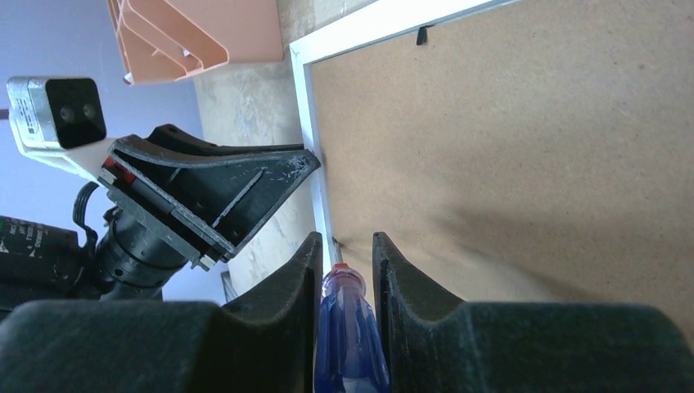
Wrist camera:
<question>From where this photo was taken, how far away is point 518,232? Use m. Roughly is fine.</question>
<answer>0.13 m</answer>
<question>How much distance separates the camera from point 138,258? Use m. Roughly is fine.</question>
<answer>0.24 m</answer>
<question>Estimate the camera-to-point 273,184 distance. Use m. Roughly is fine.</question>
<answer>0.23 m</answer>
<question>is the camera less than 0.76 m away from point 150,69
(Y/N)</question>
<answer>Y</answer>
